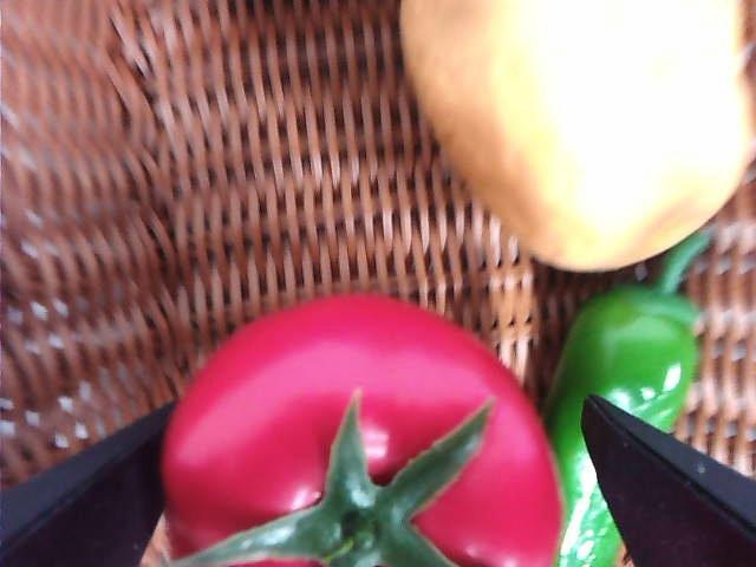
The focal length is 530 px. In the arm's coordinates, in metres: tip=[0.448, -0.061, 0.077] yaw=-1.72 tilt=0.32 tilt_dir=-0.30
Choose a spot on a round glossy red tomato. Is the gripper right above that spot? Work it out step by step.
Round glossy red tomato: pixel (353, 442)
Going straight down, the gripper lands at: (391, 413)
Gap right in the image ≈ -0.008 m
Gap up in the image ≈ 0.005 m (as if seen from straight overhead; perspective puts the point's pixel below the landing spot)
Image right, in the arm's axes = (cos(yaw), sin(yaw)) = (cos(-1.72), sin(-1.72)) = (-0.149, -0.989)
Image up, in the arm's axes = (-sin(yaw), cos(yaw)) = (0.989, -0.149)
Move = gap right · image right + gap up · image up = -0.008 · (-0.149, -0.989) + 0.005 · (0.989, -0.149) = (0.006, 0.007) m
Goal = tip + move = (0.448, -0.061) + (0.006, 0.007) = (0.454, -0.054) m
Length of the move = √(0.006² + 0.007²) = 0.009 m
Lined up (within 0.02 m)? 0.009 < 0.02, so yes
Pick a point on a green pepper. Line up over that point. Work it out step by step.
Green pepper: pixel (621, 389)
Going straight down, the gripper lands at: (391, 413)
Gap right in the image ≈ 0.058 m
Gap up in the image ≈ 0.004 m
Image right, in the arm's axes = (cos(yaw), sin(yaw)) = (cos(-1.72), sin(-1.72)) = (-0.149, -0.989)
Image up, in the arm's axes = (-sin(yaw), cos(yaw)) = (0.989, -0.149)
Move = gap right · image right + gap up · image up = 0.058 · (-0.149, -0.989) + 0.004 · (0.989, -0.149) = (-0.005, -0.058) m
Goal = tip + move = (0.448, -0.061) + (-0.005, -0.058) = (0.443, -0.119) m
Length of the move = √((-0.005)² + (-0.058)²) = 0.058 m
Lined up before the move (within 0.02 m)? 0.058 ≥ 0.02, so no
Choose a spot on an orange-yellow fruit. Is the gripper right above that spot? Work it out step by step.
Orange-yellow fruit: pixel (578, 119)
Going straight down, the gripper lands at: (391, 413)
Gap right in the image ≈ 0.036 m
Gap up in the image ≈ 0.063 m
Image right, in the arm's axes = (cos(yaw), sin(yaw)) = (cos(-1.72), sin(-1.72)) = (-0.149, -0.989)
Image up, in the arm's axes = (-sin(yaw), cos(yaw)) = (0.989, -0.149)
Move = gap right · image right + gap up · image up = 0.036 · (-0.149, -0.989) + 0.063 · (0.989, -0.149) = (0.057, -0.045) m
Goal = tip + move = (0.448, -0.061) + (0.057, -0.045) = (0.505, -0.106) m
Length of the move = √(0.057² + (-0.045)²) = 0.073 m
Lined up (within 0.02 m)? 0.073 ≥ 0.02, so no
